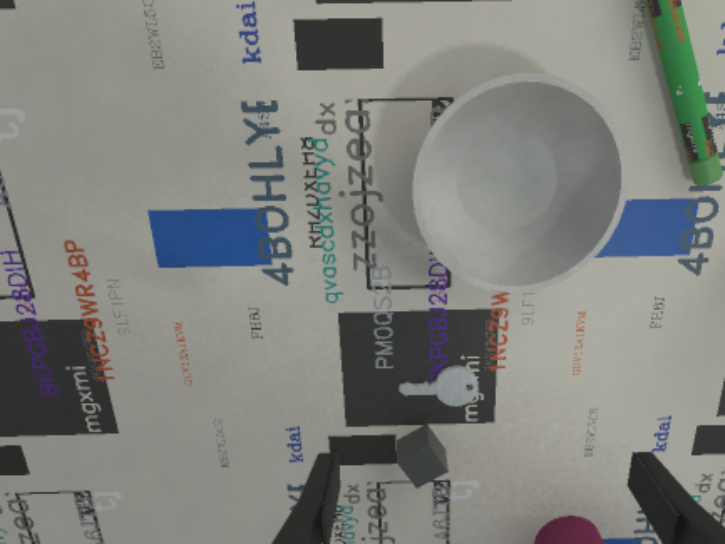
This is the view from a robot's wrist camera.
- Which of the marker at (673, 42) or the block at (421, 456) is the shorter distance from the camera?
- In the depth comparison of the marker at (673, 42) and the block at (421, 456), the closer one is the marker.
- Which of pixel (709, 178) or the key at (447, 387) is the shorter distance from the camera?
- In the depth comparison of pixel (709, 178) and the key at (447, 387), the closer one is pixel (709, 178).
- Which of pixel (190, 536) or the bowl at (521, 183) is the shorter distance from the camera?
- In the depth comparison of pixel (190, 536) and the bowl at (521, 183), the closer one is the bowl at (521, 183).
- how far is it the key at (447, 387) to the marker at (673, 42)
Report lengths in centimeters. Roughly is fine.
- Going straight from the key at (447, 387) to the marker at (673, 42) covers 19 cm.
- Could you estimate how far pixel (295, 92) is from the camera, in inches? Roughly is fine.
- The range from the camera to pixel (295, 92) is 9 in.
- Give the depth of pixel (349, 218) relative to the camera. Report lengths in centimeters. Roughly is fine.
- Pixel (349, 218) sits 25 cm from the camera.
